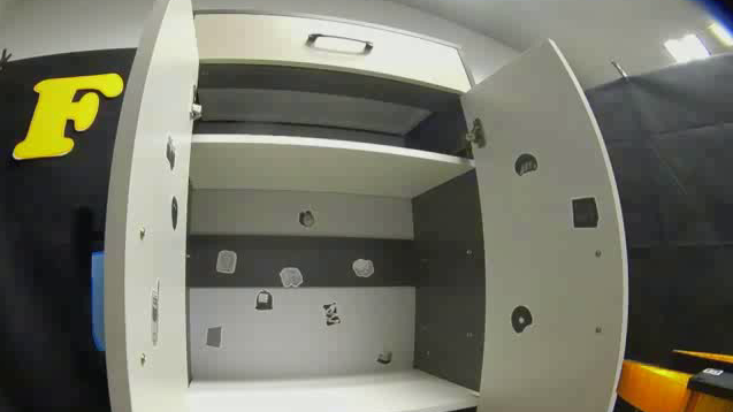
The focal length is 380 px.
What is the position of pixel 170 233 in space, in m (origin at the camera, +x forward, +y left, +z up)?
(0.330, 0.194, -0.025)

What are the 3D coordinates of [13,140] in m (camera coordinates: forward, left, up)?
(0.641, 0.901, 0.286)

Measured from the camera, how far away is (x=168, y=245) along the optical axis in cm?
31.7

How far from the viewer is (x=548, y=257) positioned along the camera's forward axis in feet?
1.51

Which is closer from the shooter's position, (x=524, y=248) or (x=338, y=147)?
(x=524, y=248)

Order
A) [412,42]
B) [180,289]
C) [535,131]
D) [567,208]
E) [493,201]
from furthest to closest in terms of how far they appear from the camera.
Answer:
[412,42]
[493,201]
[535,131]
[567,208]
[180,289]

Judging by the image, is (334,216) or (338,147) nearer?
(338,147)

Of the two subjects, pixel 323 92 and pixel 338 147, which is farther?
pixel 323 92

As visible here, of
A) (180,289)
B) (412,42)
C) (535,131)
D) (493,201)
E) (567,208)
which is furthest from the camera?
(412,42)

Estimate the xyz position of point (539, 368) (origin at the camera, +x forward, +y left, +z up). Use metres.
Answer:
(0.421, -0.253, -0.226)

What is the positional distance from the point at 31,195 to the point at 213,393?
71.8 centimetres

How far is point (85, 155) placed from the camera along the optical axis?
2.369ft

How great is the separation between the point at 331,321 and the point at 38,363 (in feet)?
2.31

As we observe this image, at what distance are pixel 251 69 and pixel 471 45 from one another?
4.080 feet

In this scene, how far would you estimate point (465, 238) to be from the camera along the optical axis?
66.6cm

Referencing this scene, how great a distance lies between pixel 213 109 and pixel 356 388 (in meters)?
0.72

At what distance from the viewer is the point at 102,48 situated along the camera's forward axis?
2.812 feet

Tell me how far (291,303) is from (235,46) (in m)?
0.59

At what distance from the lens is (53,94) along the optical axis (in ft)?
2.40

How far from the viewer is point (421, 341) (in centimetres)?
73.9

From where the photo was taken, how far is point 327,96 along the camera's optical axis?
2.481 ft

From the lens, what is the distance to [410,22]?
54.69 inches

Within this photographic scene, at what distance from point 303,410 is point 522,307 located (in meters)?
0.36
